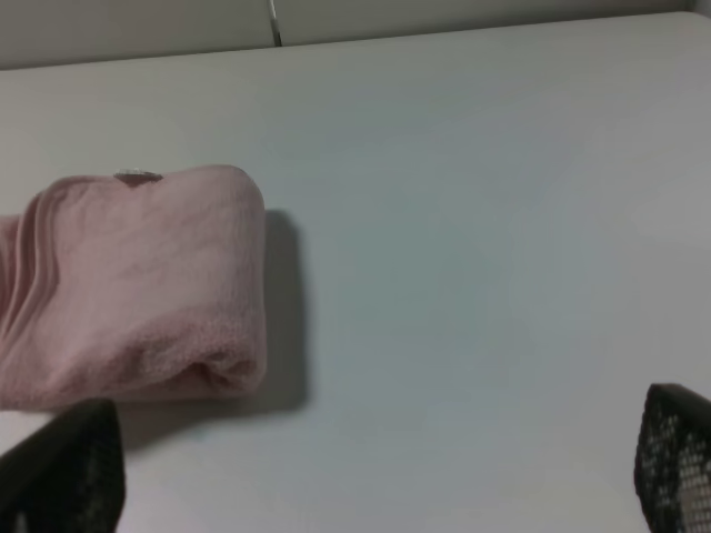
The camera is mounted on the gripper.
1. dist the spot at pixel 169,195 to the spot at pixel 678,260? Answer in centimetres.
33.9 centimetres or so.
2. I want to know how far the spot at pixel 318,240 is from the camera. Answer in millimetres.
495 millimetres, roughly.
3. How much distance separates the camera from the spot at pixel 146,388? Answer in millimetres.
It's roughly 395 millimetres from the lens.
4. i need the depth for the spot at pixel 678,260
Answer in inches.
The camera is 18.1 inches from the spot at pixel 678,260.
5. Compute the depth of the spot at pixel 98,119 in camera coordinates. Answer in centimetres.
Approximately 60.3 centimetres.
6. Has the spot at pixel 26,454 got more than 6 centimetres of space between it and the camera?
yes
